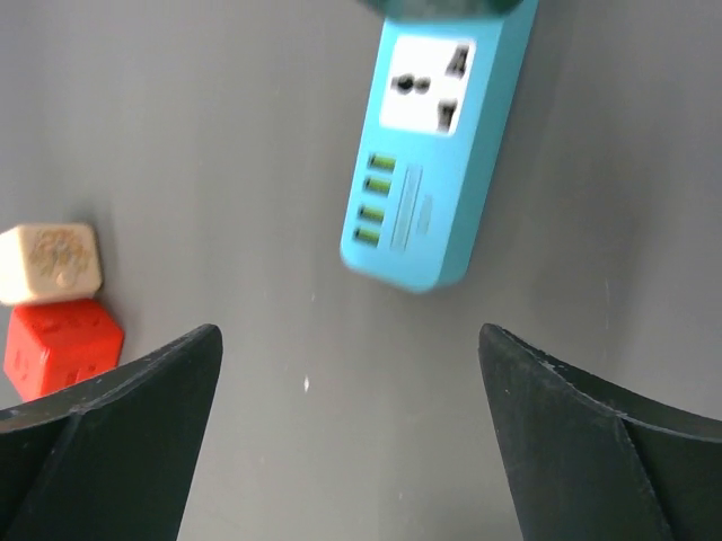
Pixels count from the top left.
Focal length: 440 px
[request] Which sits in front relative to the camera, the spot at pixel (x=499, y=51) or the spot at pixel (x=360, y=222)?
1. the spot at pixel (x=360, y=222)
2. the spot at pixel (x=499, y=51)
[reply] 2
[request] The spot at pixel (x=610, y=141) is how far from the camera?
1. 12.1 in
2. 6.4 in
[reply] 2
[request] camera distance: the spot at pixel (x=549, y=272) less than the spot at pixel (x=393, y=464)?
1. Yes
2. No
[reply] 1
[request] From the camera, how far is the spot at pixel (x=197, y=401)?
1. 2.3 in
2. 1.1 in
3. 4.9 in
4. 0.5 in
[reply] 3
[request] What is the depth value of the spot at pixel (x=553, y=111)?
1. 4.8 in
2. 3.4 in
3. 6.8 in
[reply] 3
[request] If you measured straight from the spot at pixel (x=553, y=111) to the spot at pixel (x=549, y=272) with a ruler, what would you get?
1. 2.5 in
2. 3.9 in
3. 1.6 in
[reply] 1
